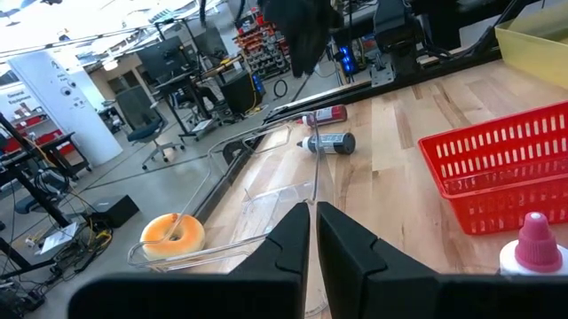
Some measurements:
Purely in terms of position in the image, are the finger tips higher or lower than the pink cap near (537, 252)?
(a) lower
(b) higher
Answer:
(b)
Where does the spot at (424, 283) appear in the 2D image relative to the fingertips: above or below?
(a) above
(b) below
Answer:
(b)
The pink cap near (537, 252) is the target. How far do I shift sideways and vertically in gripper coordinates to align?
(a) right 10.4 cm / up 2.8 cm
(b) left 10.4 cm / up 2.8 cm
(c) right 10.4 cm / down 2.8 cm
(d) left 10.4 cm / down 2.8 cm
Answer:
(c)
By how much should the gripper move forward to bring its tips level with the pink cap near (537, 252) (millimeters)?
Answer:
11 mm.
